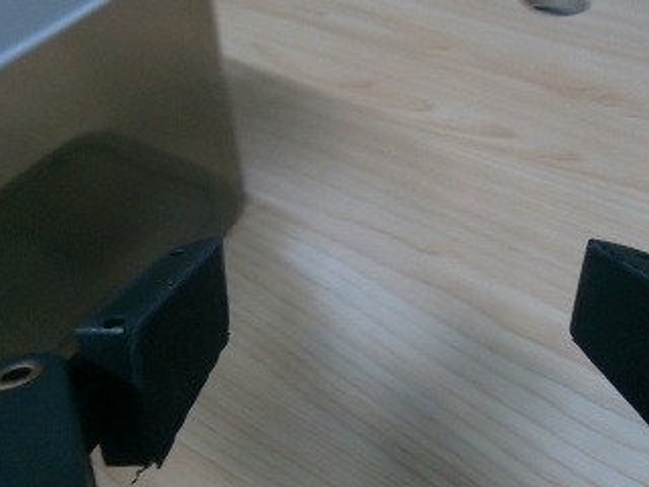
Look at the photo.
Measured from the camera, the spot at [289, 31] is 12 inches away.
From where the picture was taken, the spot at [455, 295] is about 7 inches away.
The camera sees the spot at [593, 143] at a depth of 9 inches.
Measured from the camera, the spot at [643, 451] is 6 inches away.
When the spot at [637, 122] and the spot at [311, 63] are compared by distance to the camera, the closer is the spot at [637, 122].
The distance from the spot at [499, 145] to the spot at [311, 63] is 5 inches.
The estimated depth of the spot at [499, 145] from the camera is 9 inches.
